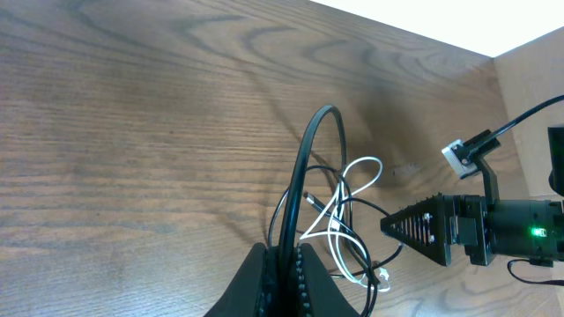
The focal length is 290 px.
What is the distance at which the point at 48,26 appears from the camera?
286mm

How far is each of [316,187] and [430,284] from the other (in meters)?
0.29

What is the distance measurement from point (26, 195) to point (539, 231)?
0.46 meters

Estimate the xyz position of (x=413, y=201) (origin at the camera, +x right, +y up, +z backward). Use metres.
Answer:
(0.237, -0.078, -0.522)

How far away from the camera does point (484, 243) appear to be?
0.27 metres

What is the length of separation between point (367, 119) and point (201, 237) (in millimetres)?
340

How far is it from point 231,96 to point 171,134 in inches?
3.71

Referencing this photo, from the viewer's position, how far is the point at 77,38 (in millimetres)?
298

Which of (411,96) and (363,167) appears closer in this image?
(363,167)

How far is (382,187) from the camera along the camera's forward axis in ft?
1.59

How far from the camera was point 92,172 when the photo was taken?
0.922 feet

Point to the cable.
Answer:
(303, 167)

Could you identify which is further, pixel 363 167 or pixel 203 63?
pixel 363 167

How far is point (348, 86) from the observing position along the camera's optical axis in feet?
1.62

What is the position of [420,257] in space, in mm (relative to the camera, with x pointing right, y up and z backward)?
(241, -174, -501)

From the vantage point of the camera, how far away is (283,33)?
1.456ft

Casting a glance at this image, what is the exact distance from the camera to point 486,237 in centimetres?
27.4

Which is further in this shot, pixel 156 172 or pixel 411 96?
pixel 411 96
